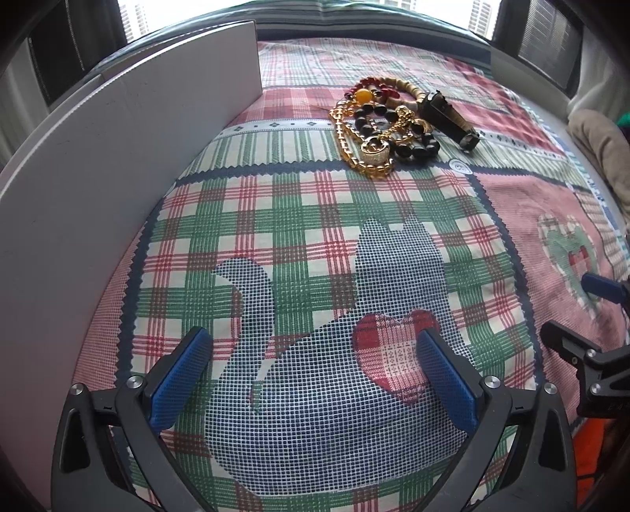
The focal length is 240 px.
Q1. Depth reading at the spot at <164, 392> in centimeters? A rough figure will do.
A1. about 6 cm

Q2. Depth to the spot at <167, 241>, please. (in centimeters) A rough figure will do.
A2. about 13 cm

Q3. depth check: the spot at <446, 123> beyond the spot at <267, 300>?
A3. yep

